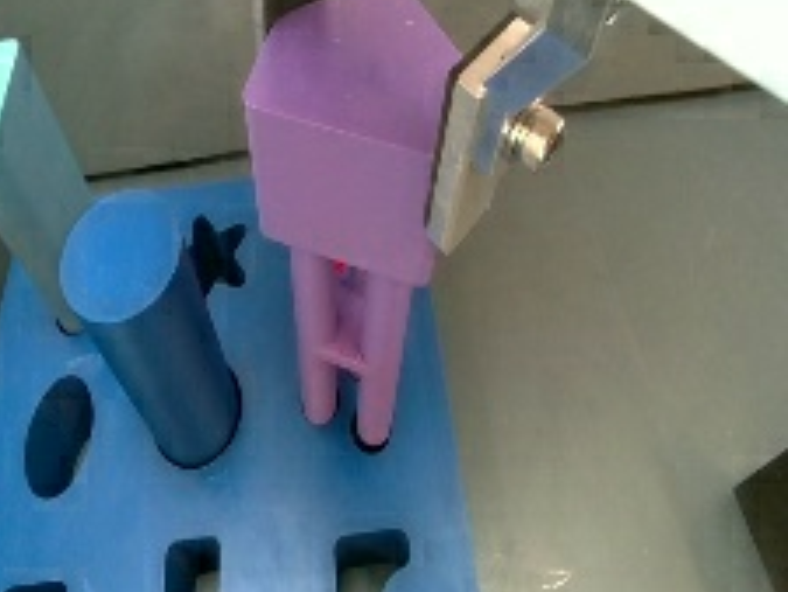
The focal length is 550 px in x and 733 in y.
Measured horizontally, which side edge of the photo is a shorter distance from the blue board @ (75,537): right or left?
left
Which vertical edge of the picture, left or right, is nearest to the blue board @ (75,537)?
left
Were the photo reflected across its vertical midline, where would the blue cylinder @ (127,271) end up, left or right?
right
